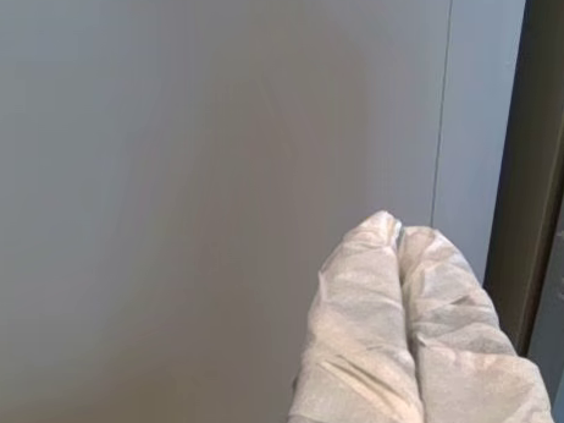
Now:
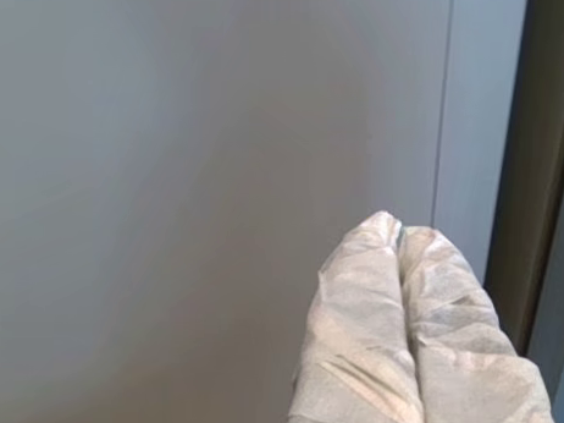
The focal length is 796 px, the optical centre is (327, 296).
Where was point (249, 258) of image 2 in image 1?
[262, 384]
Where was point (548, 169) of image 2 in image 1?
[524, 287]
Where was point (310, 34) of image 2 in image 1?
[315, 213]
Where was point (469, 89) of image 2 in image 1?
[452, 231]
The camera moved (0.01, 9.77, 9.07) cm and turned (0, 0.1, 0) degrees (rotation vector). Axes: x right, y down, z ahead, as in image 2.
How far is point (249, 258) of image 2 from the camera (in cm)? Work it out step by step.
Match in image 1: (262, 384)
Lens distortion: small
Corrected for the turn = (262, 384) rotated by (0, -0.1, 0) degrees = (261, 384)
Disparity in y = 384 - 258 = 126 px
Pixels from centre = 384 - 296 = 88 px
Depth = (focal length * move down - pixels from centre * move ahead) / disparity = (796 * 9.77 - 88 * 9.07) / 126 = (7776.92 - 798.16) / 126 = 6978.76 / 126 = 55.4 cm
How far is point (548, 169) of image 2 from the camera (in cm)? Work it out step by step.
Match in image 1: (524, 287)
Lens distortion: small
Corrected for the turn = (524, 287) rotated by (0, -0.1, 0) degrees = (523, 287)
Disparity in y = 287 - 169 = 118 px
Pixels from centre = 287 - 296 = -9 px
Depth = (focal length * move down - pixels from centre * move ahead) / disparity = (796 * 9.77 - (-9) * 9.07) / 118 = (7776.92 - (-81.63)) / 118 = 7858.55 / 118 = 66.6 cm
